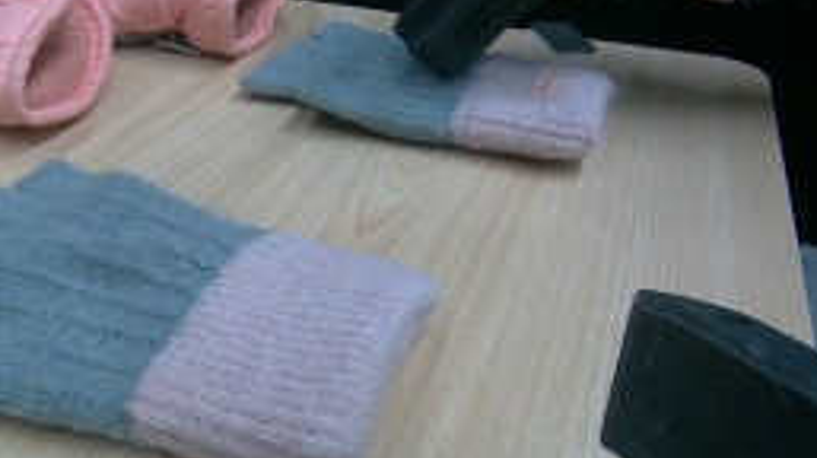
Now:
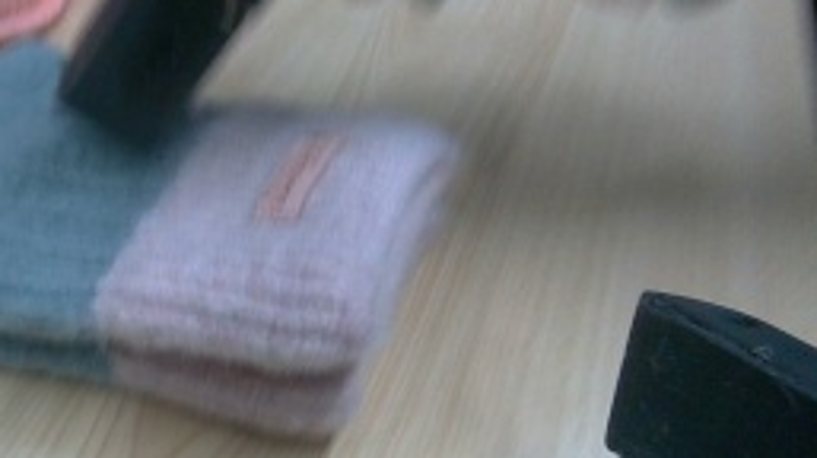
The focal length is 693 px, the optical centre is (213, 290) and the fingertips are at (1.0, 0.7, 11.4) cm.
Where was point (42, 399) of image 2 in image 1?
[64, 454]
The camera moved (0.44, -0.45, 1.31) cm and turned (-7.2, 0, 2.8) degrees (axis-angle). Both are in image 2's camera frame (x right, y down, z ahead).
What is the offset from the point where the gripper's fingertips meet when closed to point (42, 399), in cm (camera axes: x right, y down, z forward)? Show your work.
Match in image 1: (64, 454)
Lens distortion: small
Without the rotation = (64, 454) rotated by (7.2, 0, -2.8) degrees = (73, 371)
Parallax in x = 73 − 42 = 31 px
Pixels from centre = 73 − 213 = -140 px
Depth = (focal length × move right − pixels from centre × move ahead) ÷ parallax = (693 × 0.44 − (-140) × 1.31) ÷ 31 = (304.92 − (-183.4)) ÷ 31 = 488.32 ÷ 31 = 15.8 cm
Right of the camera = (x − centre x) × depth ÷ focal length = (42 − 213) × 15.8 ÷ 693 = -3.9 cm
Down from the camera = (y − centre y) × depth ÷ focal length = (399 − 290) × 15.8 ÷ 693 = 2.5 cm
From the fingertips = (right, down, depth) − fingertips = (-3.9, 2.5, 15.8) − (1.0, 0.7, 11.4) = (-4.9, 1.8, 4.4) cm
Would closing now pinch that exact spot? no
